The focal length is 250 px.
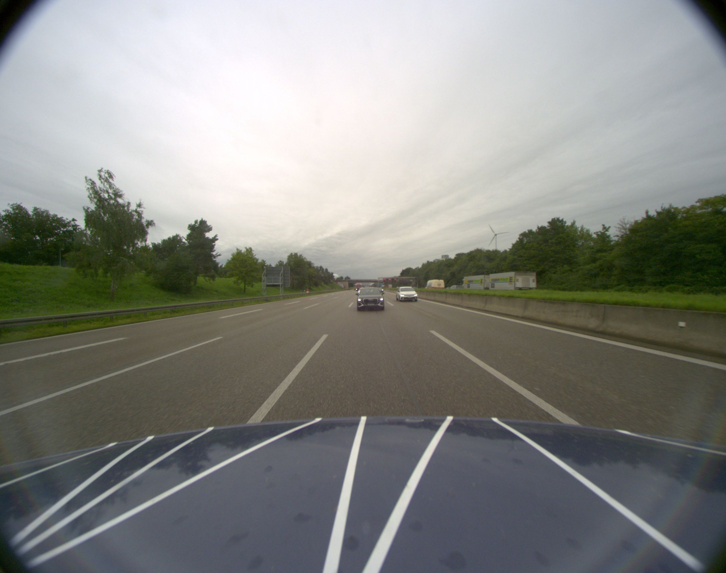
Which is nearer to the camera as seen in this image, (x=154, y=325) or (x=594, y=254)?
(x=154, y=325)

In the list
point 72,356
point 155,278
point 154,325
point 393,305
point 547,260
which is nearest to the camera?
point 72,356

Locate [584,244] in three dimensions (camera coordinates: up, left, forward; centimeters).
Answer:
(975, -4742, 5482)

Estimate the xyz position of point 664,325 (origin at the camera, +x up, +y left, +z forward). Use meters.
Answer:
(-0.82, -6.70, 5.70)

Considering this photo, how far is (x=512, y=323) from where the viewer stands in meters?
10.2

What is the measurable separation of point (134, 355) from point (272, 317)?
8.11 metres

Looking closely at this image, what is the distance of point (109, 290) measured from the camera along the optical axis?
26.4 meters

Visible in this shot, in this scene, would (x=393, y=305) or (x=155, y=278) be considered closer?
(x=393, y=305)

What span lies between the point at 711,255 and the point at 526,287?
1794cm

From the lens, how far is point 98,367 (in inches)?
237

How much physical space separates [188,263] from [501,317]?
37847 millimetres

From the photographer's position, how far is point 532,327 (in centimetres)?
920

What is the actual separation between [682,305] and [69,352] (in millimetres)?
17108

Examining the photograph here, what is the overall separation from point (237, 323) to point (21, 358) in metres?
6.62

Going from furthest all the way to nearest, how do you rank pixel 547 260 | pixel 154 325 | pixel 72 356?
pixel 547 260 → pixel 154 325 → pixel 72 356

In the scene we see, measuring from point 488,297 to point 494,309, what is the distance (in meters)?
1.31

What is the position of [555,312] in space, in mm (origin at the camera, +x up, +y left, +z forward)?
(-810, -6721, 8966)

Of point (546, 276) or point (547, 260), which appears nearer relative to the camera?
point (546, 276)

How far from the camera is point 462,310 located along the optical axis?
15.6 m

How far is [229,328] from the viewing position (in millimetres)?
11482

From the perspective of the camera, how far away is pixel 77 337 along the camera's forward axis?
10.3 meters

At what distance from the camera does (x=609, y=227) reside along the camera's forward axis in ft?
149

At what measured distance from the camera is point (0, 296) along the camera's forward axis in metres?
17.3
